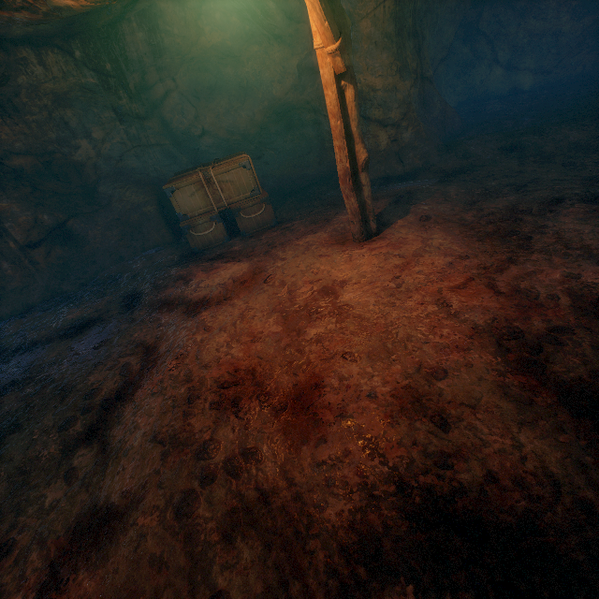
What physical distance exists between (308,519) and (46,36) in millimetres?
10455

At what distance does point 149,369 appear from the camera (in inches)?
161

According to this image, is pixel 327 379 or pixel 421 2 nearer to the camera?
pixel 327 379

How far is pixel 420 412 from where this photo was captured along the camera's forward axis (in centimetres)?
251

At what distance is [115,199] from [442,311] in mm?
9886

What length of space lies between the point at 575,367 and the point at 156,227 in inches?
383

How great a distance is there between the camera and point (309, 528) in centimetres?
204

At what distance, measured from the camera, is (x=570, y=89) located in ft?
34.1

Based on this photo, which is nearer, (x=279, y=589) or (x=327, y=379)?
(x=279, y=589)

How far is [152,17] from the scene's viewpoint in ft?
23.9

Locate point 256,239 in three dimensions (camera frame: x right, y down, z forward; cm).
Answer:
(-103, -146, 724)

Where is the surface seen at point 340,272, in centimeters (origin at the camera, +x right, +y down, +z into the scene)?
(64, -42, 470)

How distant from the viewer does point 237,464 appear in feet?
8.16

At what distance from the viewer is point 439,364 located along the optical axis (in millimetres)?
2830

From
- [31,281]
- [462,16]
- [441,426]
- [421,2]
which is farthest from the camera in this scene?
[462,16]

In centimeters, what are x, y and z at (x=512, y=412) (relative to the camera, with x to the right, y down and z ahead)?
(165, 87, 232)

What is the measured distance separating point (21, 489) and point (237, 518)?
2482 mm

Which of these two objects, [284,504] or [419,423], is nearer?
[284,504]

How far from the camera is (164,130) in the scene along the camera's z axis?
953 cm

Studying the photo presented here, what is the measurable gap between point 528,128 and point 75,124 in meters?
12.1

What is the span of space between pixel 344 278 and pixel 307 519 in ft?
10.3

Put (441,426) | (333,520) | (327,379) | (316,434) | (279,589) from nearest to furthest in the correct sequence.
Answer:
(279,589)
(333,520)
(441,426)
(316,434)
(327,379)

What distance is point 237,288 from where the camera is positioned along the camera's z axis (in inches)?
212
